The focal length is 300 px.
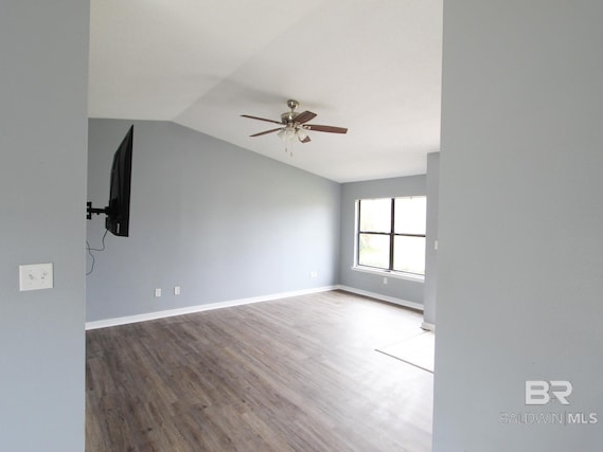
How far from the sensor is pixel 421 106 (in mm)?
2969

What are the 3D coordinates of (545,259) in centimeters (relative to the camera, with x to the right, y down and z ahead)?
(70, 10, 87)

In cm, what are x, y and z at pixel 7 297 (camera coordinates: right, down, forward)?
(-130, 32, 129)

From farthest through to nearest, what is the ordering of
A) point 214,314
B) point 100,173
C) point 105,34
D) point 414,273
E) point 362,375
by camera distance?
point 414,273 → point 214,314 → point 100,173 → point 362,375 → point 105,34

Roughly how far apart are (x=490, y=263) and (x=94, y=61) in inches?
118

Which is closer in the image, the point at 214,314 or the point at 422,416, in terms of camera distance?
the point at 422,416

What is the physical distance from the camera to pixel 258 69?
2.68 m

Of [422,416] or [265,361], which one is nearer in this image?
[422,416]

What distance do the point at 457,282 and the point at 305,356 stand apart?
2.57 metres

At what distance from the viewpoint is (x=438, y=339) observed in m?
1.16

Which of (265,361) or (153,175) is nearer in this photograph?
(265,361)

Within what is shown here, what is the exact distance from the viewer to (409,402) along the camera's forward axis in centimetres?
249

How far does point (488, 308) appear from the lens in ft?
3.29

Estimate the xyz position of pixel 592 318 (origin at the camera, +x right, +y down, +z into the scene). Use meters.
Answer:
(0.74, 0.24, 0.78)

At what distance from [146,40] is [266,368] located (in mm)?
2989

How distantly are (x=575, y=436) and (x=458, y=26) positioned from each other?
4.32 ft

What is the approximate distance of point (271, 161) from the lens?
5.53 m

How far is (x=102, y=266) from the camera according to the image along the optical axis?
154 inches

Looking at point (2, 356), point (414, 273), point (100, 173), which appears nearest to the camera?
point (2, 356)

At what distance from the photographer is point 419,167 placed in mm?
4817

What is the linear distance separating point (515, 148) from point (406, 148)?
3.39m

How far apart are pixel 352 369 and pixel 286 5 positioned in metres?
3.12

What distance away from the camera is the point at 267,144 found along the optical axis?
15.9 feet
